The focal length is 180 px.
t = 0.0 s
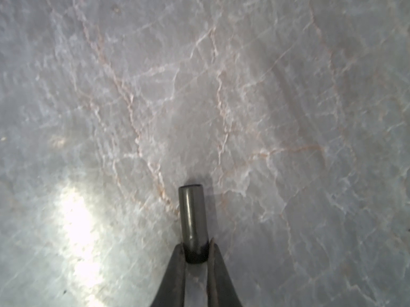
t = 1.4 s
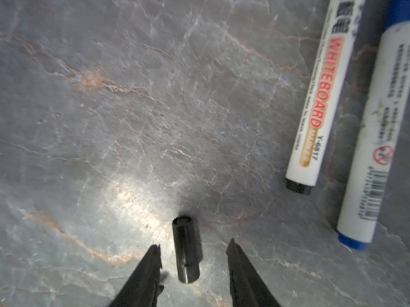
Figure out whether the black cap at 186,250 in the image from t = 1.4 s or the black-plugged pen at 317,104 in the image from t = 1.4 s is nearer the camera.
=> The black-plugged pen is the nearer one.
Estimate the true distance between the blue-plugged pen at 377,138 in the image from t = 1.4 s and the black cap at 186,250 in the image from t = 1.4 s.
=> Somewhere around 11 centimetres.
